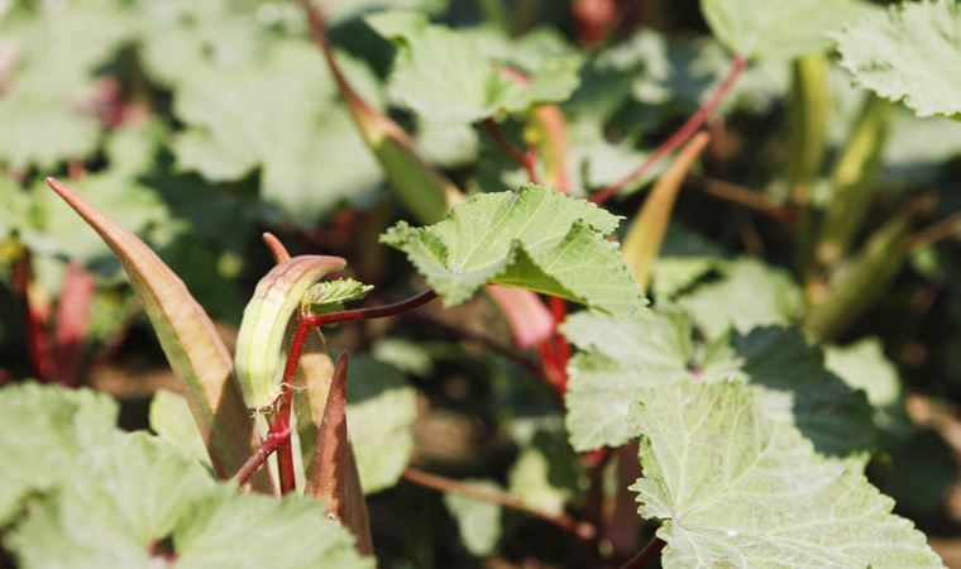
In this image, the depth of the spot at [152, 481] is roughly 0.537 m.
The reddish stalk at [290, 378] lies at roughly 0.585 m from the camera.
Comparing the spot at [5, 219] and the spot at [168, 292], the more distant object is the spot at [5, 219].
